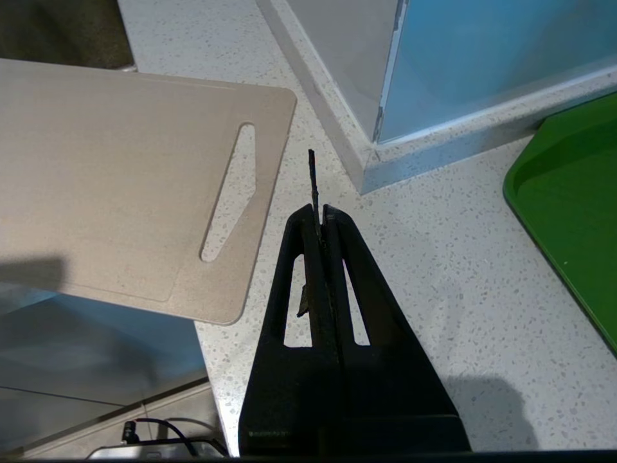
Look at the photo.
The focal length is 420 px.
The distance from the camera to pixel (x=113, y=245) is 345 millimeters.
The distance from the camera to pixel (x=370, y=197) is 376 millimeters.
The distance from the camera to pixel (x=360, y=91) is 316 millimeters.
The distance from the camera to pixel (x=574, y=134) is 360 millimeters.
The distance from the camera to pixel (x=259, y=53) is 440 millimeters.
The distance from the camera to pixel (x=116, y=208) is 360 millimeters.
